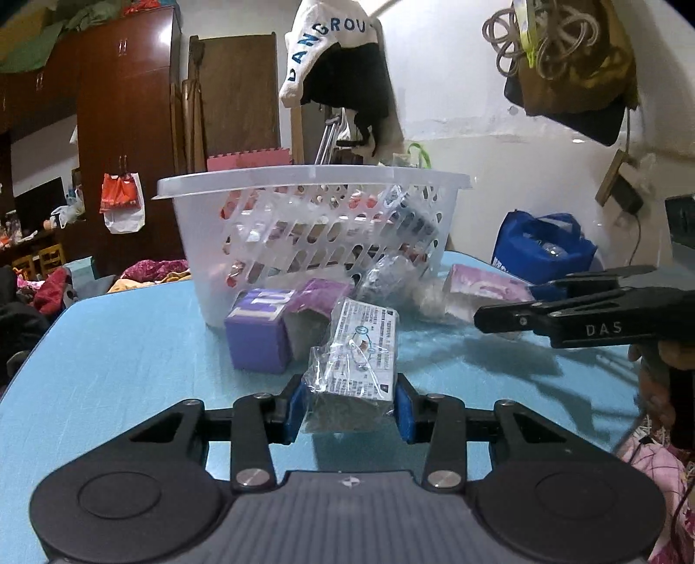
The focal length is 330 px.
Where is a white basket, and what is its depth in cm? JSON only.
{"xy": [295, 224], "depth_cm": 23.8}
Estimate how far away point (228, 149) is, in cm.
244.1
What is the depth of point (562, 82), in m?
0.345
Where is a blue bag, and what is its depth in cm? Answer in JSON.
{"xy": [544, 249], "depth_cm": 61.7}
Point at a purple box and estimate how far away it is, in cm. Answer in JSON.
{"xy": [256, 333], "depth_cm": 19.7}
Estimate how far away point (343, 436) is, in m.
0.163
